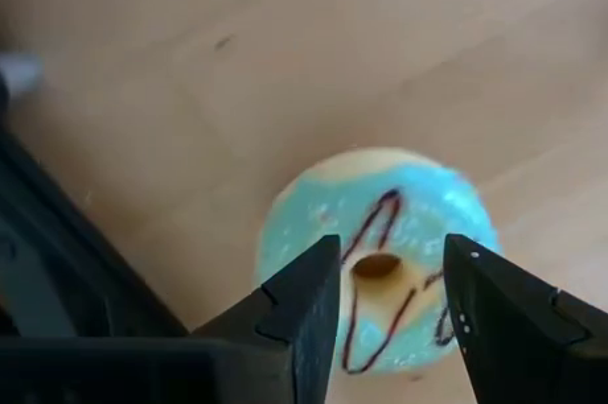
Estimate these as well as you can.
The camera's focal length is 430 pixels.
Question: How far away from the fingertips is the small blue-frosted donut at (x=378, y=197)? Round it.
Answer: Looks like 0.02 metres.

